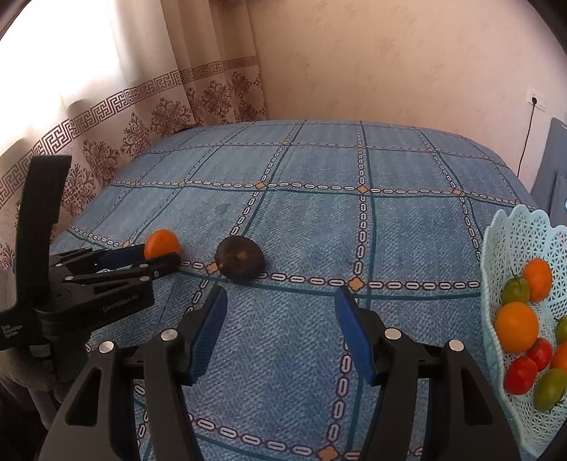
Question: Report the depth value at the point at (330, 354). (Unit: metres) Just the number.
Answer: 0.133

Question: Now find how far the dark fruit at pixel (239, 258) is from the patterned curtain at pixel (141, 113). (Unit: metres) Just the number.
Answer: 0.580

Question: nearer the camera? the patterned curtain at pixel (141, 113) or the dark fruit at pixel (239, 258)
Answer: dark fruit

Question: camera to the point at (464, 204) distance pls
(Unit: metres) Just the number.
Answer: 0.205

